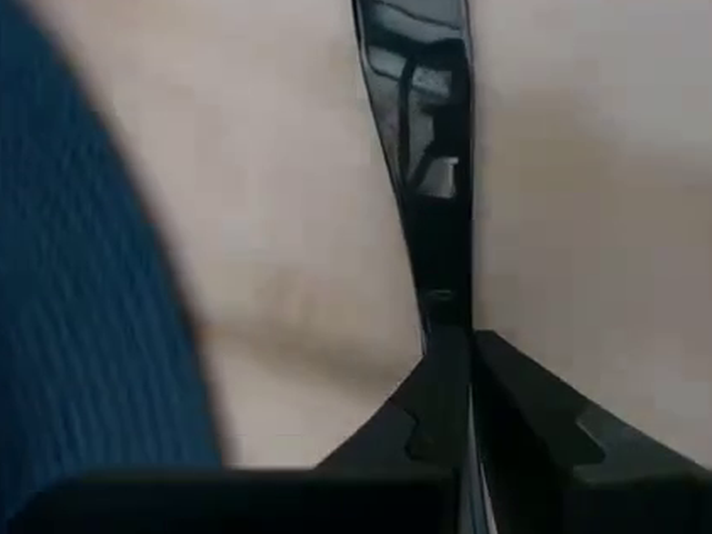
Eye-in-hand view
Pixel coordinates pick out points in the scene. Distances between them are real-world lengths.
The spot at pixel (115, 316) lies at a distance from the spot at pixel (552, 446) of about 0.094 m.
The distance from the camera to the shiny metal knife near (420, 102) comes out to 0.091 m.
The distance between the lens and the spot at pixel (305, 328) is 0.106 m.
